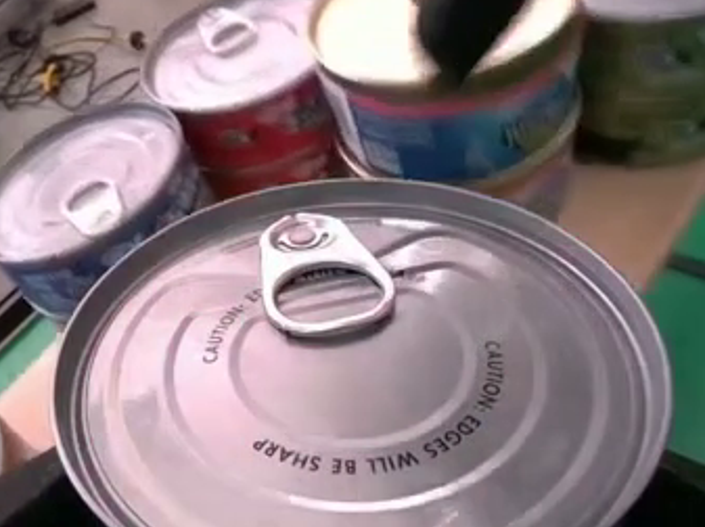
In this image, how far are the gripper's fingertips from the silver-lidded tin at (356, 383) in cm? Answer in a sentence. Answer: The silver-lidded tin lies roughly 2.7cm from the fingertips.
